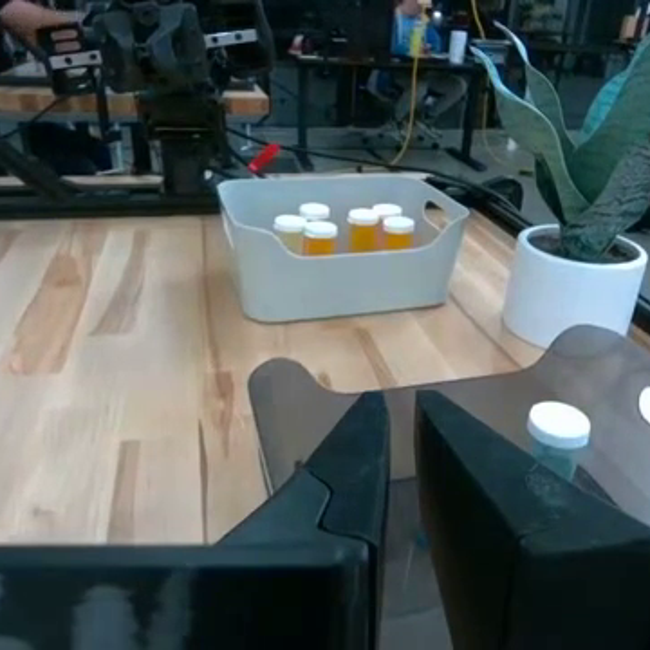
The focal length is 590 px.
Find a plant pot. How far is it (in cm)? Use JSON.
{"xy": [566, 291], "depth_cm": 42.7}
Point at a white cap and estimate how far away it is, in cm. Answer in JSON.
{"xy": [558, 423], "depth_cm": 25.8}
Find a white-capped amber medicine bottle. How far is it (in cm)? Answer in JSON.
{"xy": [320, 232], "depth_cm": 48.1}
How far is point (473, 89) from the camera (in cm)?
482.8
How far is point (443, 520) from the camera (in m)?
0.087
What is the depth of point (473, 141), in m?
5.126
